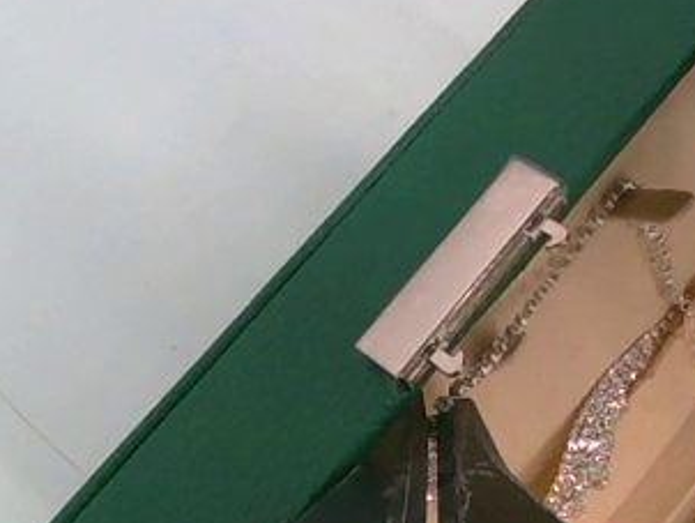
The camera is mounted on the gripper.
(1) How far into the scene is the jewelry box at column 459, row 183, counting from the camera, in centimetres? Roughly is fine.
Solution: 12
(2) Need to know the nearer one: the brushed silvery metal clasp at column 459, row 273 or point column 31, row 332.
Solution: brushed silvery metal clasp at column 459, row 273
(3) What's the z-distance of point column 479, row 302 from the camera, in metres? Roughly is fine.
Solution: 0.11
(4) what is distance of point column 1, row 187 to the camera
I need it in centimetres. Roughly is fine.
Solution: 39
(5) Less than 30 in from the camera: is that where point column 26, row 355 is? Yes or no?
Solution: yes
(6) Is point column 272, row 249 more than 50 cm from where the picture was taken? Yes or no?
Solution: no
